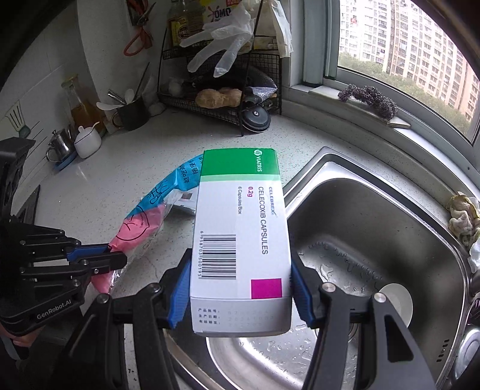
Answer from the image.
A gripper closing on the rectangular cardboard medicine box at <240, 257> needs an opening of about 2.1 inches.
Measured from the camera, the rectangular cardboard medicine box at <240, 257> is 3.8 inches away.
